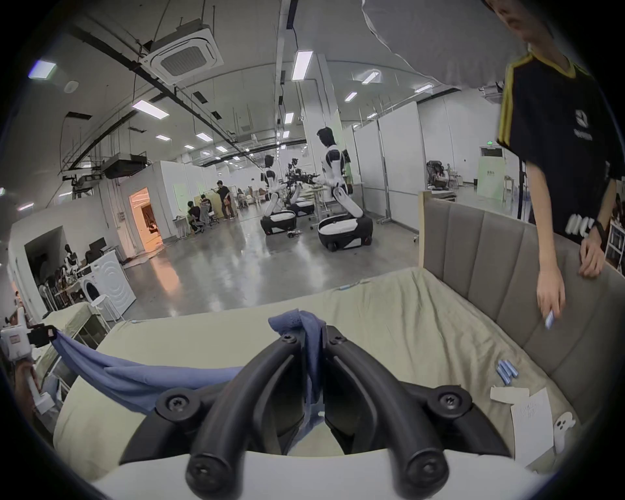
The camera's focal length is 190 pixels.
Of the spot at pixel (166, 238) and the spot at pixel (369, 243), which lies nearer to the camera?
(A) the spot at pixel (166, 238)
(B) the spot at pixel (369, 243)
(B) the spot at pixel (369, 243)
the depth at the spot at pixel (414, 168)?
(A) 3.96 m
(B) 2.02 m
(B) 2.02 m
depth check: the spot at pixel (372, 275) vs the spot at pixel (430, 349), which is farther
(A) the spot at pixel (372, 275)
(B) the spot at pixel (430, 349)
(A) the spot at pixel (372, 275)
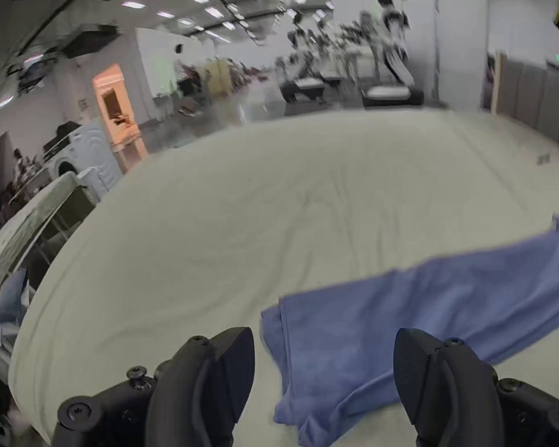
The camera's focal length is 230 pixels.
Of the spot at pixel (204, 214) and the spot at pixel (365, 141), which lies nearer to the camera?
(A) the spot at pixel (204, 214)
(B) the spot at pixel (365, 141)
(A) the spot at pixel (204, 214)
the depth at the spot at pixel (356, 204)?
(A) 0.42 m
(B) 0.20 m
(A) 0.42 m
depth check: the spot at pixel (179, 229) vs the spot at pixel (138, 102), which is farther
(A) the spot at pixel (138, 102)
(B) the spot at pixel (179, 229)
(A) the spot at pixel (138, 102)
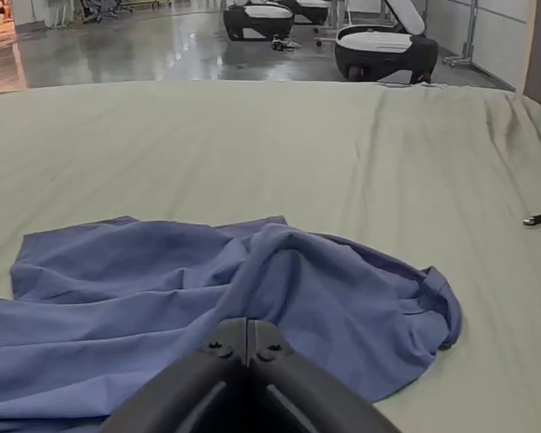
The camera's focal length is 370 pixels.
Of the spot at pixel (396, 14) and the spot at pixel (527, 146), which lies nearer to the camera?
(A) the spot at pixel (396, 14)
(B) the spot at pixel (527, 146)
(B) the spot at pixel (527, 146)
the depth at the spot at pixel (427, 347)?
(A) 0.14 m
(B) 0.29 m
(B) 0.29 m
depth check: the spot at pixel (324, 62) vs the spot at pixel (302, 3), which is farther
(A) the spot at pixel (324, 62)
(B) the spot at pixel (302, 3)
(B) the spot at pixel (302, 3)
